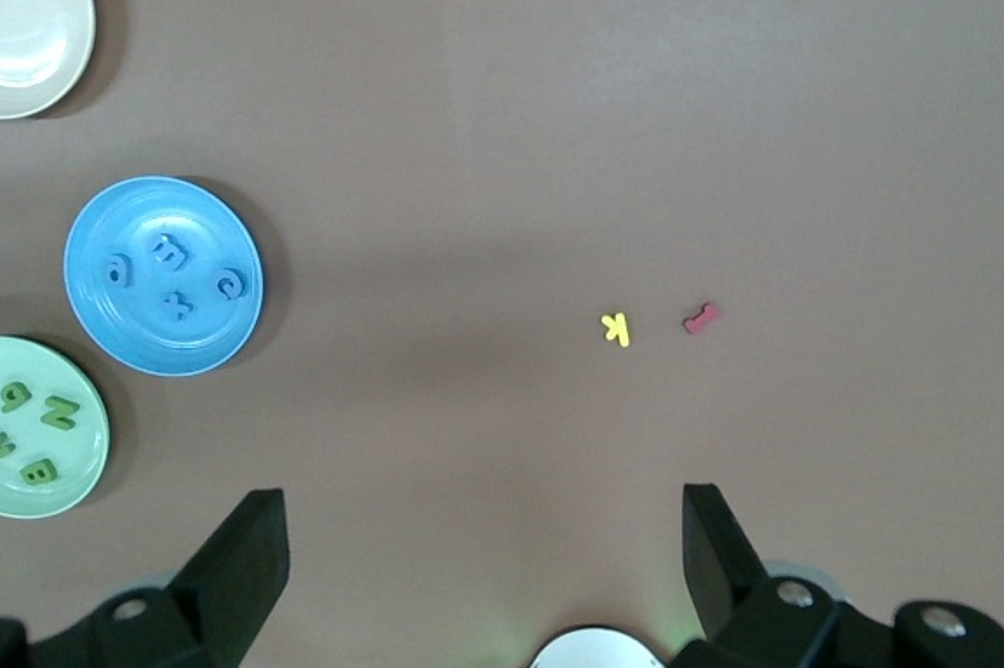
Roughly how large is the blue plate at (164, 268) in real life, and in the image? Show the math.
True size ~ 19.5 cm
Opposite edges: (163, 178), (163, 374)
Size in the image = 374 - 178 = 196 px
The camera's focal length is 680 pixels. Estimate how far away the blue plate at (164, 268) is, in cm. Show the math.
Depth = focal length * true size / size in the image = 680 * 19.5 / 196 = 67.7 cm
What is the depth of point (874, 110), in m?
0.607
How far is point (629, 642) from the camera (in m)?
0.694
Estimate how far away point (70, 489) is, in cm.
70.2
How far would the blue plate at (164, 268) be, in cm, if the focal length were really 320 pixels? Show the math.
Depth = focal length * true size / size in the image = 320 * 19.5 / 196 = 31.8 cm
